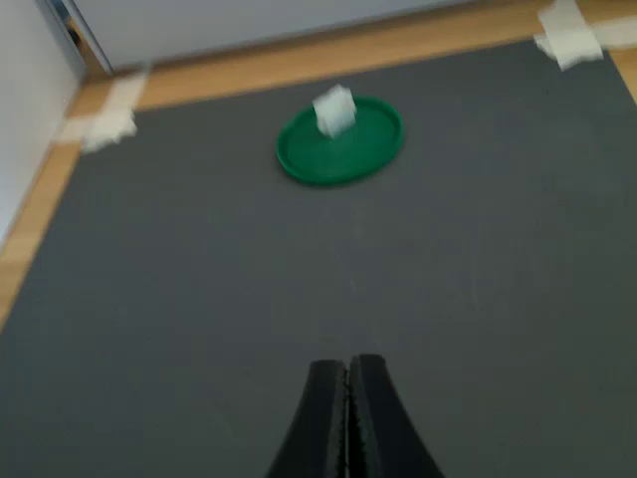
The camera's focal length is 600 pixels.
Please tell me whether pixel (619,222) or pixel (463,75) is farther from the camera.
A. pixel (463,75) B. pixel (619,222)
A. pixel (463,75)
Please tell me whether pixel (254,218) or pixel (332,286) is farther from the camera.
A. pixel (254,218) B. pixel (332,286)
A. pixel (254,218)
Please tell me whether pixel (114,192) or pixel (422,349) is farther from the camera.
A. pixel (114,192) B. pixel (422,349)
A. pixel (114,192)
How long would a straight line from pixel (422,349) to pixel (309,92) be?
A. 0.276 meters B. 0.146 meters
A. 0.276 meters
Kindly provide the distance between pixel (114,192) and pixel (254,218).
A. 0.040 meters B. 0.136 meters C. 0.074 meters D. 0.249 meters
B. 0.136 meters
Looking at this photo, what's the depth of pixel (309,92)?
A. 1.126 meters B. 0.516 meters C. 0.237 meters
B. 0.516 meters
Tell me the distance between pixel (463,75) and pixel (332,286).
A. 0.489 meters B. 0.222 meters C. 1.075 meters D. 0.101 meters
B. 0.222 meters
